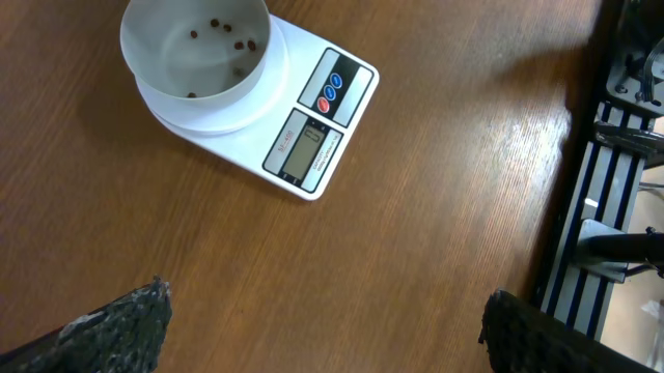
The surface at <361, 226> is 0.0 cm above the tabletop.
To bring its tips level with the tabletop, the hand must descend 23.3 cm.
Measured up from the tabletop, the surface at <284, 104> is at 2.4 cm.
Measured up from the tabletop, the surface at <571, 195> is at 1.6 cm.
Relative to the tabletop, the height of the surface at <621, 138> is 2.2 cm.
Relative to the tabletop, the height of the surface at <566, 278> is 1.6 cm.
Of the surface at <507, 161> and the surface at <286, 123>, the surface at <286, 123> is higher.
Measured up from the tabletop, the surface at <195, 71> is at 4.3 cm.
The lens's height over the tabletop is 33.3 cm.
